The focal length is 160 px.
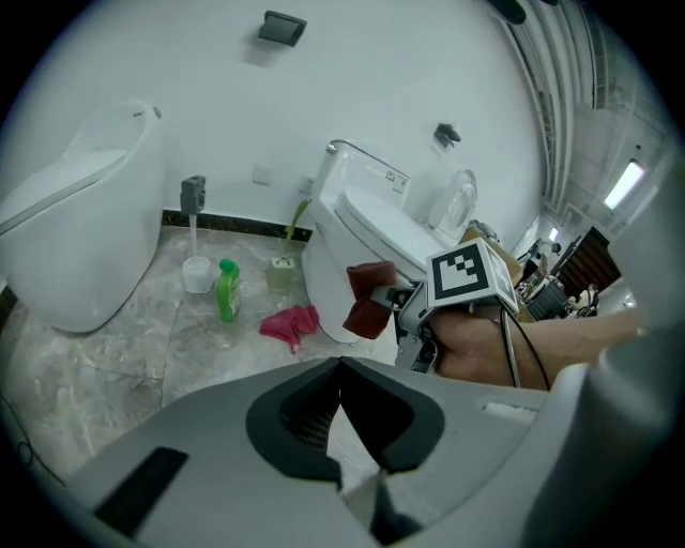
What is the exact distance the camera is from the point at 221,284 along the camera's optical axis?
1.251 ft

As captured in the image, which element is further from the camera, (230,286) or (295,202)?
(295,202)

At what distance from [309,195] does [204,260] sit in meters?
0.648

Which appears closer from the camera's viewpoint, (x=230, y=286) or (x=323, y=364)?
(x=323, y=364)

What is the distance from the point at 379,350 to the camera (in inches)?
24.68

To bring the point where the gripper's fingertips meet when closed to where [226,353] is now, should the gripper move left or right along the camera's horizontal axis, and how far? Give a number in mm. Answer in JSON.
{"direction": "left", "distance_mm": 343}

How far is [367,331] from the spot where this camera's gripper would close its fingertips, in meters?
0.185

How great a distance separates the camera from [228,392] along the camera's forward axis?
57 millimetres

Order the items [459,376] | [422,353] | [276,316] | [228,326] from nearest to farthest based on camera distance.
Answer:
[459,376]
[422,353]
[228,326]
[276,316]

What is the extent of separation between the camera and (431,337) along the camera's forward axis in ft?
0.503

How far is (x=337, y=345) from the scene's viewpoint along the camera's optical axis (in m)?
0.576

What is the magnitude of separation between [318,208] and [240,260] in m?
0.463

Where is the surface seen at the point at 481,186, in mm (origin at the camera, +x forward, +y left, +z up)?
(1223, -1452, 914)

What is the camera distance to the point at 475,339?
0.383 feet

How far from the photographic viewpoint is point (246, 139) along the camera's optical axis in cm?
57.0

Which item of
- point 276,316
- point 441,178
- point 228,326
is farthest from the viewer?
point 441,178

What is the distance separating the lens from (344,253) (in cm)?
39.0

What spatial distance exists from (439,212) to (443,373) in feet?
3.817

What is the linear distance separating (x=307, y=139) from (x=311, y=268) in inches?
25.95

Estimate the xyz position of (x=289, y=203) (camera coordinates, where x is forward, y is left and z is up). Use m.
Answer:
(0.872, 0.293, 0.416)

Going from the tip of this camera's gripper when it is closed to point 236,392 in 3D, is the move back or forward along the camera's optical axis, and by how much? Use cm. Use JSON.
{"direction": "back", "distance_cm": 5.2}

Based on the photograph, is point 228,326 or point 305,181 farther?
point 305,181

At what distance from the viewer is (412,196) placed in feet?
3.614

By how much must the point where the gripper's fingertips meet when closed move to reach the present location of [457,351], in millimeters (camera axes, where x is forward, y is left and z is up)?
(20, -108, -22)

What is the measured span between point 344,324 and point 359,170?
1.894 feet

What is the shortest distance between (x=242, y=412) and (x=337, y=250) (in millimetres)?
391

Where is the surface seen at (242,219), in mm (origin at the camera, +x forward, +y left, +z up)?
(823, 561, 320)
